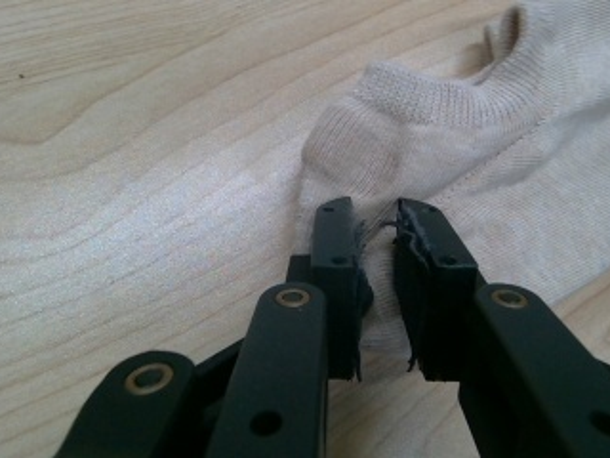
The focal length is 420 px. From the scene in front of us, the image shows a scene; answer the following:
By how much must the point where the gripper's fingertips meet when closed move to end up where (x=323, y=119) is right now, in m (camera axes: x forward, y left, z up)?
(-0.011, 0.013, 0.028)

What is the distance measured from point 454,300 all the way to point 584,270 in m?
0.051

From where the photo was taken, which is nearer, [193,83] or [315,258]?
[315,258]

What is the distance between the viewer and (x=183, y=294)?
10.5 centimetres

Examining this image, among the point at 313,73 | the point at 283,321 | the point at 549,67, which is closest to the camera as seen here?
the point at 283,321

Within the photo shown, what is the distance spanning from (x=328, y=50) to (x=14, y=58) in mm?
85

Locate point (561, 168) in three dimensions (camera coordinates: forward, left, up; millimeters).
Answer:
(107, -69, 16)

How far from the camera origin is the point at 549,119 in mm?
102

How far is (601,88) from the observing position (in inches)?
4.18

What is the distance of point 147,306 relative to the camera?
0.104 metres

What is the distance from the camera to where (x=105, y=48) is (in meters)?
0.118

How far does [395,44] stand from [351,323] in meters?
0.096

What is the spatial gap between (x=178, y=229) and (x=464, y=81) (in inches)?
3.33

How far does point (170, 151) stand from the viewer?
0.371ft

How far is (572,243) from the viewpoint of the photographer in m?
0.100

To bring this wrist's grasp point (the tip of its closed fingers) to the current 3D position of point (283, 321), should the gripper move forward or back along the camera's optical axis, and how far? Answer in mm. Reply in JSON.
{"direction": "back", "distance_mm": 45}

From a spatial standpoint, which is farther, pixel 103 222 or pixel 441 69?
pixel 441 69

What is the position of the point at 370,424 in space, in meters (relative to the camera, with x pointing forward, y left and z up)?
(0.103, -0.017, -0.049)

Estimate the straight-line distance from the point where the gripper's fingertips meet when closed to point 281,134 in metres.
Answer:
0.038

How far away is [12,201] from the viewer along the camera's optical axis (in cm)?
10.6

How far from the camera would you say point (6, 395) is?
0.097m

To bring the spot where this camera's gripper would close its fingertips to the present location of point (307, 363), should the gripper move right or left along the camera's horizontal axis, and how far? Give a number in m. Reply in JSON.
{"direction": "left", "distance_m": 0.017}

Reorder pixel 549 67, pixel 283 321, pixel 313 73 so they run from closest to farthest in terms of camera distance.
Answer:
1. pixel 283 321
2. pixel 549 67
3. pixel 313 73

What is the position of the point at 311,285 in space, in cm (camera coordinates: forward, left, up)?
(7.4, -0.1, -1.0)

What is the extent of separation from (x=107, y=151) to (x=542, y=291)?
4.54 inches

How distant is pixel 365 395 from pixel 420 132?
0.067 metres

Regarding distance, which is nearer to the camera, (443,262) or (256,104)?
(443,262)
